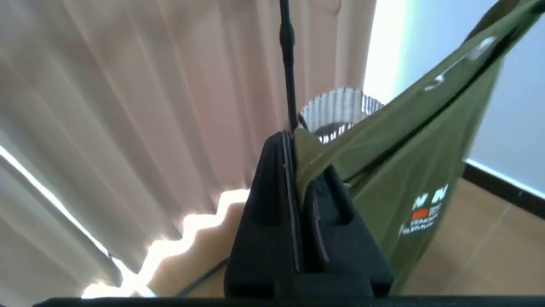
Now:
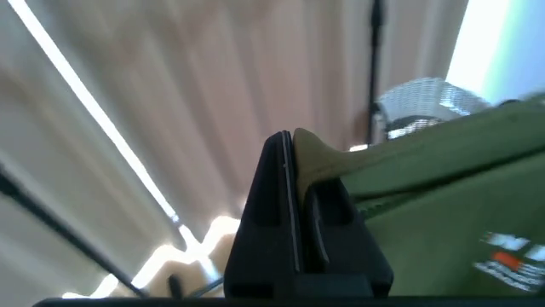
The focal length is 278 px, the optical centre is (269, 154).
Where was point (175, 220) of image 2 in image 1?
[105, 252]
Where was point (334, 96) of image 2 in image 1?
[262, 110]
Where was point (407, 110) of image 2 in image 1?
[327, 119]
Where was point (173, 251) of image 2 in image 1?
[105, 288]
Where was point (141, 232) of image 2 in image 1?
[64, 271]
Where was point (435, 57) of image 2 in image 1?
[349, 71]
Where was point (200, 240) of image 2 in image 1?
[136, 271]
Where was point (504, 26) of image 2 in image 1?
[399, 45]
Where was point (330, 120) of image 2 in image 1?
[261, 133]
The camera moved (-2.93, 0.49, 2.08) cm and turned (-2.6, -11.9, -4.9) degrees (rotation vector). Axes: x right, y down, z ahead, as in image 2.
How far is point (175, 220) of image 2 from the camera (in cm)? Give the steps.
In image 1: (105, 252)
Lens distortion: small
With the camera's turn undone = (105, 252) rotated by (2.6, 11.9, 4.9) degrees = (171, 219)
Disparity in x = 171 − 175 = -4 px, too small to triangulate
Depth ≈ 96.7 cm
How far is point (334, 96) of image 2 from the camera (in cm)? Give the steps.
In image 1: (262, 110)
Lens distortion: small
With the camera's turn undone = (262, 110) rotated by (2.6, 11.9, 4.9) degrees = (325, 98)
Disparity in x = 325 − 334 = -9 px, too small to triangulate
Depth ≈ 95.0 cm
